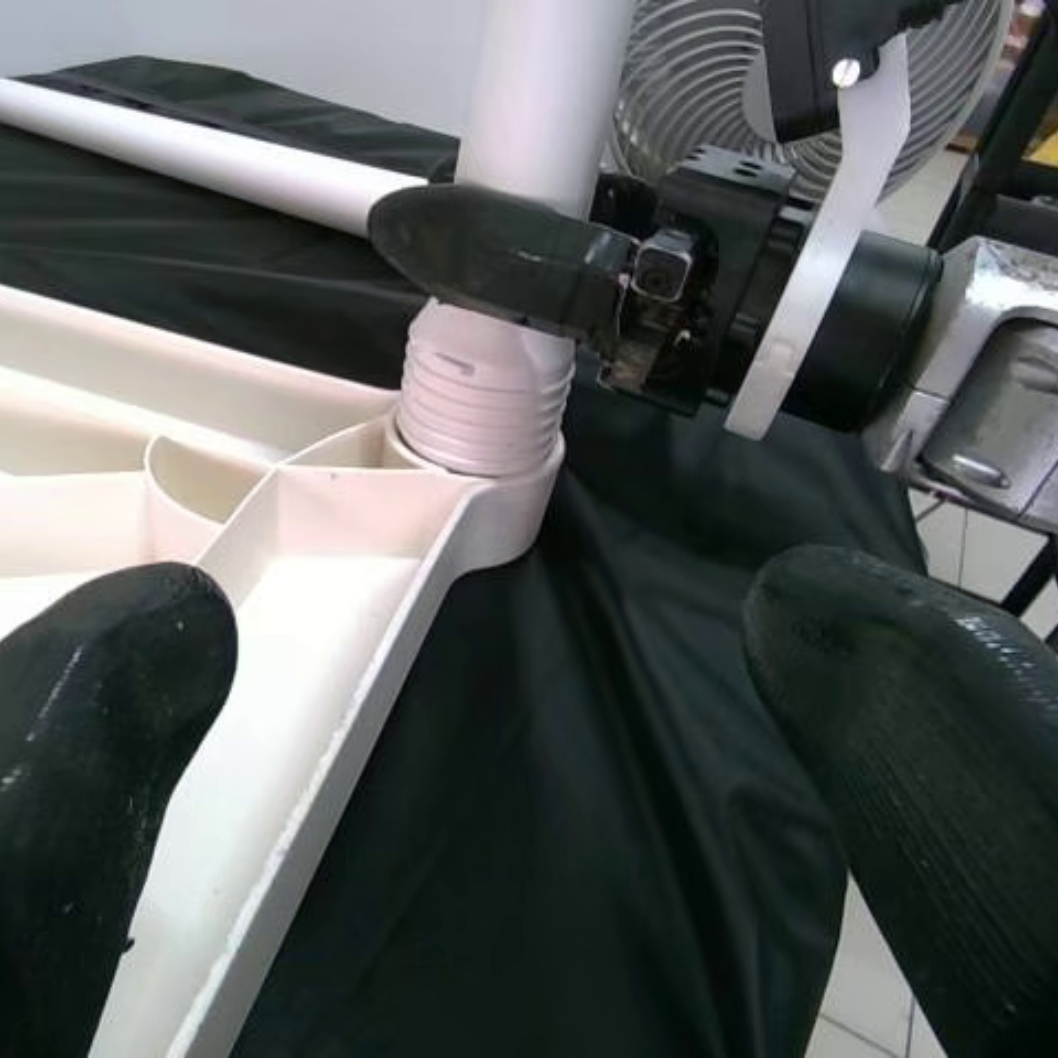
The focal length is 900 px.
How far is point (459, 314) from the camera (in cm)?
23.6
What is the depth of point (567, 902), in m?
0.185
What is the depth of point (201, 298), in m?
0.373
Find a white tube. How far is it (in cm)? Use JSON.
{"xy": [320, 188], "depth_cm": 44.3}
